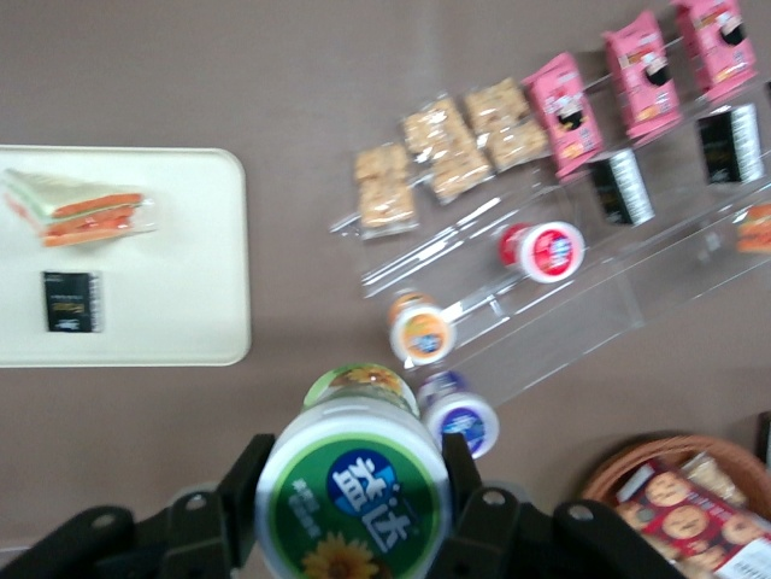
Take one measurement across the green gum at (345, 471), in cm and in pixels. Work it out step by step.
True size ≈ 4.9 cm
Edges: (263, 471), (446, 471)
Apparent size = 446 - 263 = 183 px
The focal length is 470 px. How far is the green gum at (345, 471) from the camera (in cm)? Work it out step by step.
Distance from the camera = focal length * true size / apparent size = 470 * 4.9 / 183 = 12.6 cm
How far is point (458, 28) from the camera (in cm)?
55.2
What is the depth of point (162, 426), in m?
0.602
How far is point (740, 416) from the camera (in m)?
0.656
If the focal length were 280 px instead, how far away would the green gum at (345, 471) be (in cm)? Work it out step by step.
Distance from the camera = focal length * true size / apparent size = 280 * 4.9 / 183 = 7.5 cm
